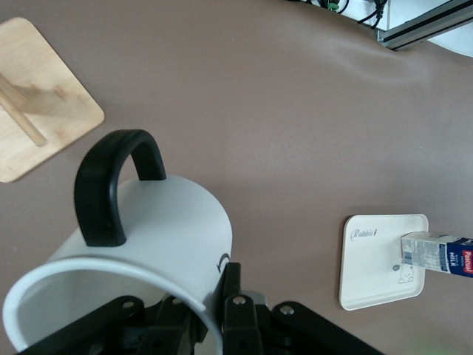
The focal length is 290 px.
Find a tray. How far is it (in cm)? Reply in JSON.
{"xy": [369, 266], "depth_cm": 69.0}
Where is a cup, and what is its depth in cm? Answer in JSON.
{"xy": [162, 222], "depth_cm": 12.5}
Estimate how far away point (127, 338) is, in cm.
10.4
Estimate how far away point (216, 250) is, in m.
0.137
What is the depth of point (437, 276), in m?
0.818
